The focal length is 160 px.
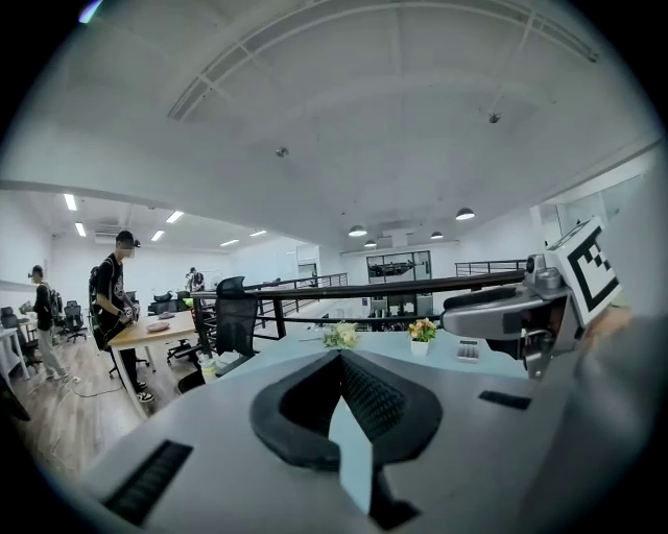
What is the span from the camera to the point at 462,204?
177.75 inches

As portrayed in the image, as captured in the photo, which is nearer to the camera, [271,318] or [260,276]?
[271,318]

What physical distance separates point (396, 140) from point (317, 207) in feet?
9.30

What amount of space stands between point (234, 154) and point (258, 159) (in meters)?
0.53

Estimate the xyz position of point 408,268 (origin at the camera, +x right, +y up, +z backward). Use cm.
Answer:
(291.2, 5.7, -608.5)

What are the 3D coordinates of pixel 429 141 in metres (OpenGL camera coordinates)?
(1.830, 2.551, -2.338)

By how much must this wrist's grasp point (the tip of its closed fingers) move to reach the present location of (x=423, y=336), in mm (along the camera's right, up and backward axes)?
(319, -198, -419)

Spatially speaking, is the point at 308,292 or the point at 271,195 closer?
the point at 308,292

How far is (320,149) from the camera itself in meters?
2.63

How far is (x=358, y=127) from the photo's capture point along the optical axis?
7.166ft

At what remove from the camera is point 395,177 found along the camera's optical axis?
11.648 feet

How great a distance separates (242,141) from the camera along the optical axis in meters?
2.09

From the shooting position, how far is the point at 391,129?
7.223 ft

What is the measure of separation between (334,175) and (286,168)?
1.12 metres

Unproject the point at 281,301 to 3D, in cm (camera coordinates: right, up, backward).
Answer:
(-44.1, -25.5, -120.3)

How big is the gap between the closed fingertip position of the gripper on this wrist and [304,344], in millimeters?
740

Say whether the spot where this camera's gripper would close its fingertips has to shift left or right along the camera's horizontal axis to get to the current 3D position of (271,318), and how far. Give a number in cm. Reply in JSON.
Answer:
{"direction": "left", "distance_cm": 53.5}

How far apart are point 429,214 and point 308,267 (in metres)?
5.06

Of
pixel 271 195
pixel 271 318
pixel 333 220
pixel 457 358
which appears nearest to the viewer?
pixel 457 358

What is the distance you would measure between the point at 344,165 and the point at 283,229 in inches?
79.52

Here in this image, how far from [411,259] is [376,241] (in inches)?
64.31

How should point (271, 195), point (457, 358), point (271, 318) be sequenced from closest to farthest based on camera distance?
point (457, 358), point (271, 318), point (271, 195)

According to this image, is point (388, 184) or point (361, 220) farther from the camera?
point (361, 220)

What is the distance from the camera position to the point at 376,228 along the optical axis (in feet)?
20.85

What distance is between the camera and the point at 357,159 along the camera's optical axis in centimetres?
293.6

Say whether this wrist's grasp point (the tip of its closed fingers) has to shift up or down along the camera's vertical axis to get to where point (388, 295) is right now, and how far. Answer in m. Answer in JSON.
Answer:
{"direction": "down", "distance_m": 0.102}

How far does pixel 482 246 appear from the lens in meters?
4.07
